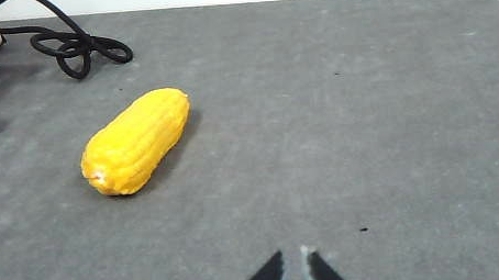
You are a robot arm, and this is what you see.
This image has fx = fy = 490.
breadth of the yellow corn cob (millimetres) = 45
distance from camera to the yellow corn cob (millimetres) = 333
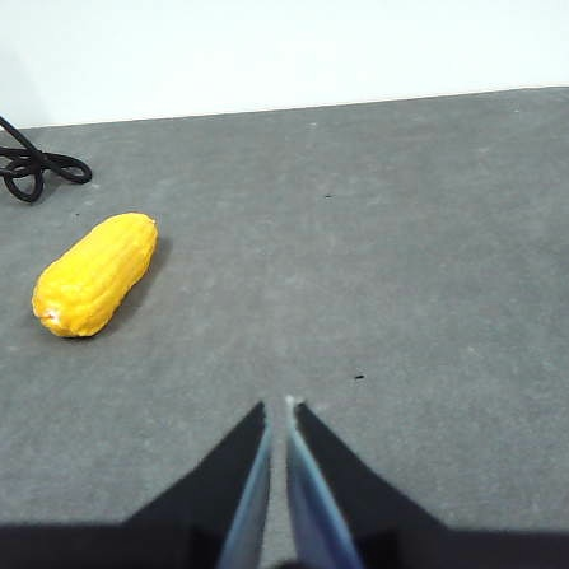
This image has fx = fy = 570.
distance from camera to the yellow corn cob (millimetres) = 333
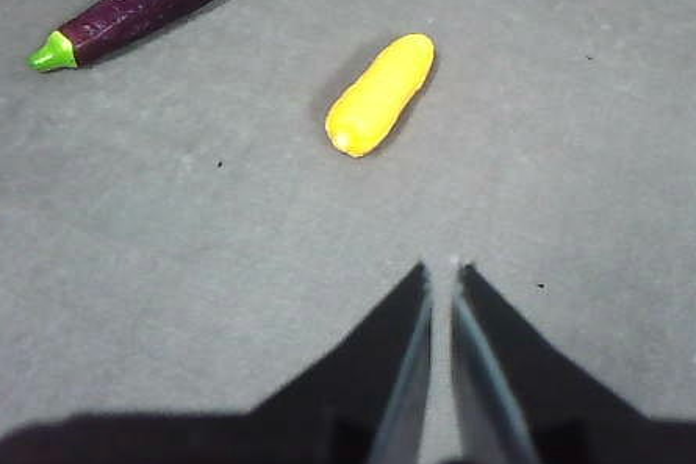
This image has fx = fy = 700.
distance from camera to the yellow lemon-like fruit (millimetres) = 509
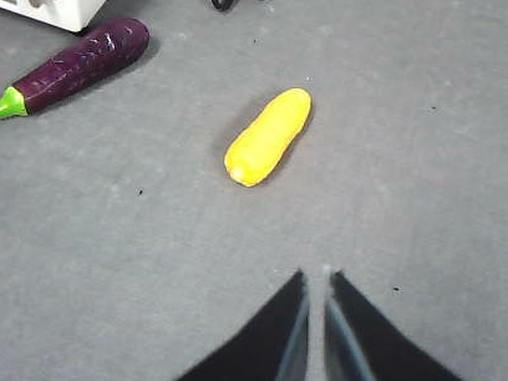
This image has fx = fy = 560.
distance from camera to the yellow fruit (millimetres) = 513
